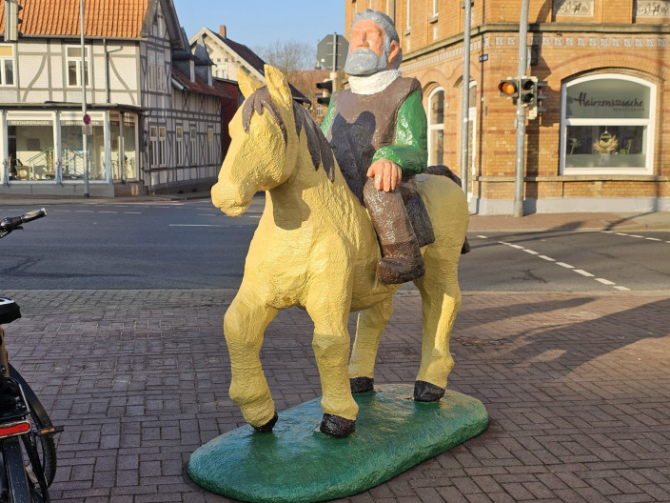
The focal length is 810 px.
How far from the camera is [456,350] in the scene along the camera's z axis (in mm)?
7523

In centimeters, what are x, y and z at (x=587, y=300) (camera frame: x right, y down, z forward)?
(319, 62, 1022)

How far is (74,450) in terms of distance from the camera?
4793 millimetres

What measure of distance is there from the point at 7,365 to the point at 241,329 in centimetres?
116

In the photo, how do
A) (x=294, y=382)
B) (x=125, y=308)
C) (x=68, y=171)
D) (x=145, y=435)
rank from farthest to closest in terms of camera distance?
(x=68, y=171) → (x=125, y=308) → (x=294, y=382) → (x=145, y=435)

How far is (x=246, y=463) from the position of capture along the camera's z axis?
427 cm

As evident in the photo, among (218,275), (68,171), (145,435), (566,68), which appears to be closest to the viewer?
(145,435)

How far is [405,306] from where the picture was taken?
974cm

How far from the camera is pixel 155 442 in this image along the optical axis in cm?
494

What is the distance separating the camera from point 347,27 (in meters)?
37.3

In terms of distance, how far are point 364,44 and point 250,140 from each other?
1360 mm

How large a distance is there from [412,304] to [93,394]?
15.7 feet

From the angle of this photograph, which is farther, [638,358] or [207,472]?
[638,358]

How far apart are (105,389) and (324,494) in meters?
2.59

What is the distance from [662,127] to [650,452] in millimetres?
19757

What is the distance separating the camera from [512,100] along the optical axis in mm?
21306

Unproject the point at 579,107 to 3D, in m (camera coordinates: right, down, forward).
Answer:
(6.78, -4.01, 22.56)

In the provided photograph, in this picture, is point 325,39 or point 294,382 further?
point 325,39

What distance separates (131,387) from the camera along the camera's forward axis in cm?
611

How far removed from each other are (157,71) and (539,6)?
19830 millimetres

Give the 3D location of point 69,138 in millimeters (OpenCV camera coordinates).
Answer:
(-10881, -4630, 33272)

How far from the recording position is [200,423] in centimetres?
531
